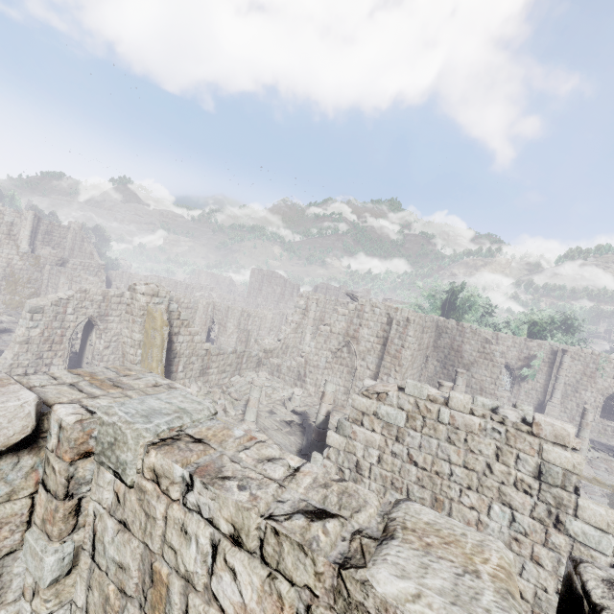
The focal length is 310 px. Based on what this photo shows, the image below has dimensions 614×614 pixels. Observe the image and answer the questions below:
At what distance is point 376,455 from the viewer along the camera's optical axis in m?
8.16

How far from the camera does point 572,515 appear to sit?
606cm

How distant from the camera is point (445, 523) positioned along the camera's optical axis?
1.95 meters

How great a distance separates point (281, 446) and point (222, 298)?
144 ft

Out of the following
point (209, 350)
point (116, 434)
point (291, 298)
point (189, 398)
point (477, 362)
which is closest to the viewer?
point (116, 434)

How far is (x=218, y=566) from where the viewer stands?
195 centimetres

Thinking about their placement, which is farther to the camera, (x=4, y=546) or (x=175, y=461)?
(x=4, y=546)

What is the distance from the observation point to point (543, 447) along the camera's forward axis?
6.34 meters

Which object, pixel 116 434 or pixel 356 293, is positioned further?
pixel 356 293

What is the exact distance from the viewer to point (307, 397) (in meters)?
20.0

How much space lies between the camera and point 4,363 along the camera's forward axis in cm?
1778

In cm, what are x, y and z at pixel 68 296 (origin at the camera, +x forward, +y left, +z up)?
(1956, 1519, 64)

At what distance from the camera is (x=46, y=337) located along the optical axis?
1898 centimetres

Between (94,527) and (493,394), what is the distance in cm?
2679

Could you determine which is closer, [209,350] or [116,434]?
[116,434]

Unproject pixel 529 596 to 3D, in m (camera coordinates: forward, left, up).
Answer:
(6.31, -4.57, -5.95)

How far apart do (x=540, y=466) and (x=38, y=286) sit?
147 ft

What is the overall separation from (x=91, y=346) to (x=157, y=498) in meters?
24.1

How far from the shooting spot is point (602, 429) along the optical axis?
88.7 ft

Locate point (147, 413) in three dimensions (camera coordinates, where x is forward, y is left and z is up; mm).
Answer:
(2701, 1405, -933)

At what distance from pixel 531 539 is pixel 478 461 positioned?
1635 mm

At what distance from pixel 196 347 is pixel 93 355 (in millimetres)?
9942

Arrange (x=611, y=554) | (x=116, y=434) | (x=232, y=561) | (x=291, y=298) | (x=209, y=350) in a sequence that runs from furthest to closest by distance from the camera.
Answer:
(x=291, y=298) → (x=209, y=350) → (x=611, y=554) → (x=116, y=434) → (x=232, y=561)
